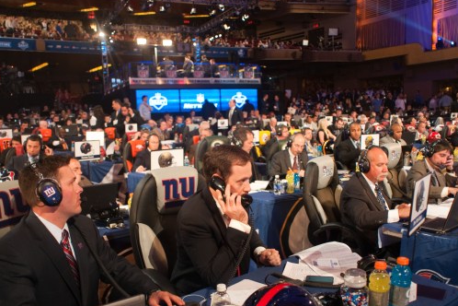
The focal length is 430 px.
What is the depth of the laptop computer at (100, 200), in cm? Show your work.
Endpoints: (81, 196), (118, 196)
Physical span ≈ 33.3 cm
Apparent span = 118 − 81 = 37 px
Depth = focal length × physical span / apparent span = 430 × 33.3 / 37 = 387.0 cm
